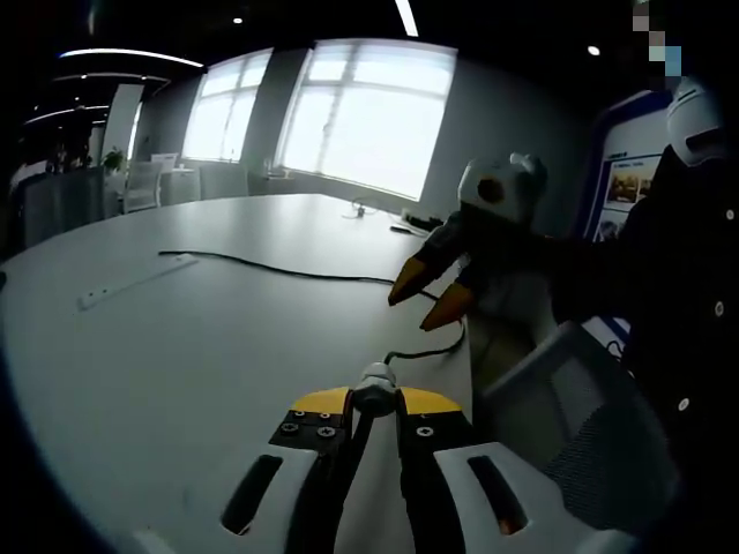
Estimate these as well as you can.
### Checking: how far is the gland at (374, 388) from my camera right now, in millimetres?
~105mm

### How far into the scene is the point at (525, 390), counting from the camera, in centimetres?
~25.2cm

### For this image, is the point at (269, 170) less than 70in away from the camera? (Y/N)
N

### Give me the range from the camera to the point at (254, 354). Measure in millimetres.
~272mm

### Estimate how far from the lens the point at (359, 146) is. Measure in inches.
~94.2in

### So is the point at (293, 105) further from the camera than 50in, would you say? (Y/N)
Y

